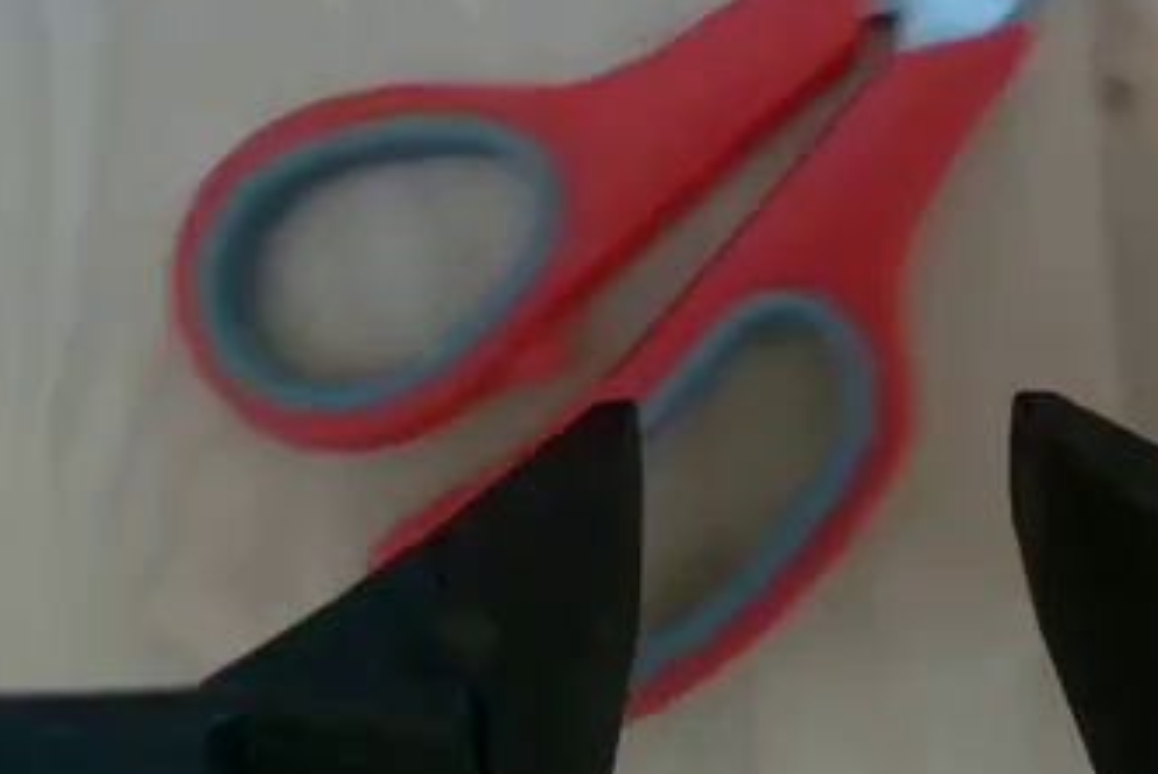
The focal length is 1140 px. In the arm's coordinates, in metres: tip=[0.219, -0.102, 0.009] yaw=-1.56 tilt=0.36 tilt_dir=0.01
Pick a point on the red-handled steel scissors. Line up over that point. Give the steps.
Red-handled steel scissors: at (739, 260)
Where the gripper would land: (803, 408)
Offset right in the image ≈ -0.008 m
Offset up in the image ≈ 0.016 m
Image right, in the arm's axes = (cos(yaw), sin(yaw)) = (cos(-1.56), sin(-1.56)) = (0.011, -1.000)
Image up, in the arm's axes = (-sin(yaw), cos(yaw)) = (1.000, 0.011)
Move = offset right · image right + offset up · image up = -0.008 · (0.011, -1.000) + 0.016 · (1.000, 0.011) = (0.016, 0.008) m
New position = tip + move = (0.219, -0.102) + (0.016, 0.008) = (0.235, -0.094) m
Distance to move = √(0.016² + 0.008²) = 0.018 m
Lined up to begin with (within 0.02 m)? 0.018 < 0.02, so yes
